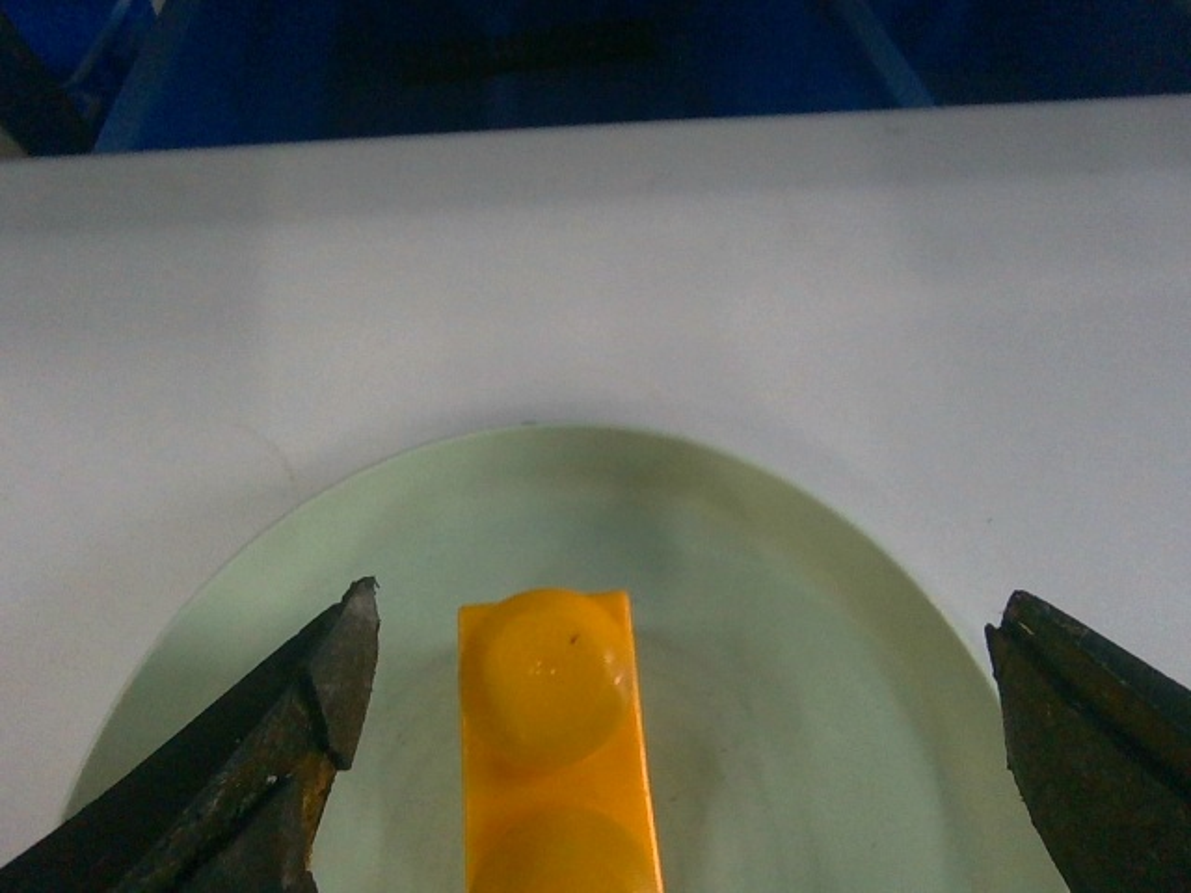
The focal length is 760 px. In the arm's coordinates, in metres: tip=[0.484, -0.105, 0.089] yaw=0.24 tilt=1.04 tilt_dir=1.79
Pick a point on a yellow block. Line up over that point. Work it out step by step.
Yellow block: at (553, 733)
Going straight down, the gripper lands at: (649, 720)
Offset right in the image: about -0.016 m
Offset up in the image: about -0.011 m
Image right, in the arm's axes = (cos(yaw), sin(yaw)) = (cos(0.24), sin(0.24)) = (0.971, 0.238)
Image up, in the arm's axes = (-sin(yaw), cos(yaw)) = (-0.238, 0.971)
Move = offset right * image right + offset up * image up = -0.016 * (0.971, 0.238) + (-0.011) * (-0.238, 0.971) = (-0.013, -0.014) m
New position = tip + move = (0.484, -0.105) + (-0.013, -0.014) = (0.471, -0.119) m
Length of the move = sqrt((-0.013)^2 + (-0.014)^2) = 0.019 m
Lined up before the move (within 0.02 m)? 0.019 < 0.02, so yes
